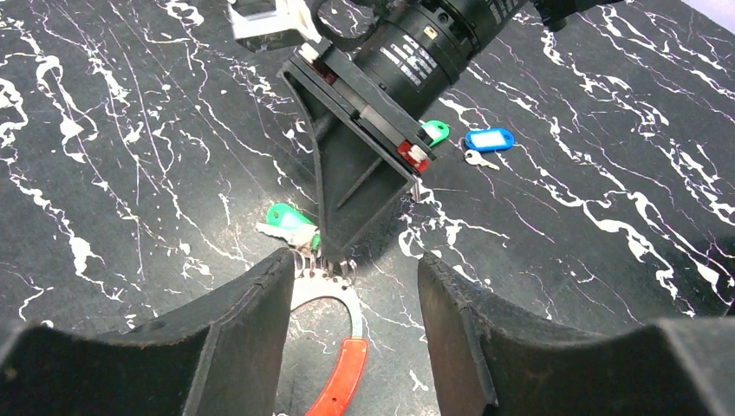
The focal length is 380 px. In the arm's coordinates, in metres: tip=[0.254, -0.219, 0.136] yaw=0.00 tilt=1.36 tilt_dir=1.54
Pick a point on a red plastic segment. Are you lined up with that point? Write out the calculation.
Red plastic segment: pixel (341, 379)
Going straight down, the gripper lands at: (332, 319)
Error right in the image: about 0.007 m
Error up in the image: about -0.038 m
Image right, in the arm's axes = (cos(yaw), sin(yaw)) = (cos(0.00), sin(0.00)) = (1.000, 0.000)
Image up, in the arm's axes = (-sin(yaw), cos(yaw)) = (0.000, 1.000)
Move = error right * image right + error up * image up = 0.007 * (1.000, 0.000) + (-0.038) * (0.000, 1.000) = (0.007, -0.038) m
New position = tip + move = (0.254, -0.219) + (0.007, -0.038) = (0.261, -0.257) m
Distance to move = sqrt(0.007^2 + (-0.038)^2) = 0.039 m
Lined up (within 0.02 m)? 0.039 >= 0.02, so no
